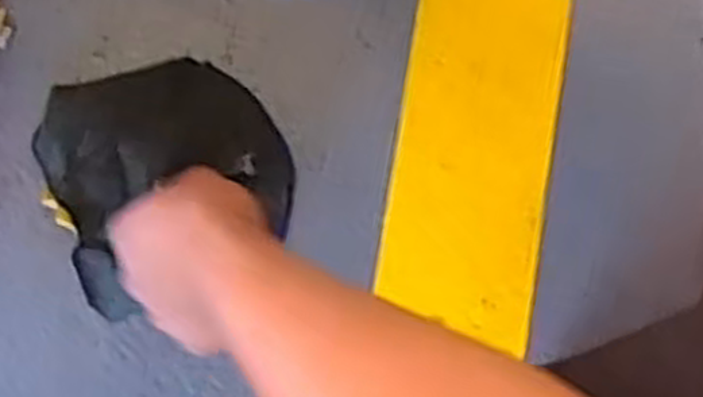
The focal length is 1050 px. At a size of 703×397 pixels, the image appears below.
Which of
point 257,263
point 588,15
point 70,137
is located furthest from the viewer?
point 588,15

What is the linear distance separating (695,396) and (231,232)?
0.632 ft

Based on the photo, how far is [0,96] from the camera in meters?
0.66

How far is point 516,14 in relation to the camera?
71.3cm

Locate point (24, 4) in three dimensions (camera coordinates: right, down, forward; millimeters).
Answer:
(-212, -126, 664)

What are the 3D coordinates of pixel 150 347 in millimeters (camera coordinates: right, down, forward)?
(-124, 92, 646)

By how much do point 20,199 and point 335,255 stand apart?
0.20m

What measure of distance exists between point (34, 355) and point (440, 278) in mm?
259

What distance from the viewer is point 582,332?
2.183 ft

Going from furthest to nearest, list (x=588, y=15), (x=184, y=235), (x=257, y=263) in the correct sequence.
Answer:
(x=588, y=15), (x=184, y=235), (x=257, y=263)

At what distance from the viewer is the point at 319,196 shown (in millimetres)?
681

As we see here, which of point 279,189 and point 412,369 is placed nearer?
point 412,369

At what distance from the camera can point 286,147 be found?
685mm

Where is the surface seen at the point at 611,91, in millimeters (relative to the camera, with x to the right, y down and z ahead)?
(166, -69, 702)

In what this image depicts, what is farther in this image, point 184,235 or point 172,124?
point 172,124

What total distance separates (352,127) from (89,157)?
0.565ft

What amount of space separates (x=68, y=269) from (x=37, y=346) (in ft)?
0.17

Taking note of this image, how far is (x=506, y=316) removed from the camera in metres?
0.68

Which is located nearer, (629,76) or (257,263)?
(257,263)

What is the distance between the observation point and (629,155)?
2.252ft

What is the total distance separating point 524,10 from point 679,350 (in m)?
0.35

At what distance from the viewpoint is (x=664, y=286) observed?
65.3 cm

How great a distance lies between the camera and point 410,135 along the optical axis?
700mm
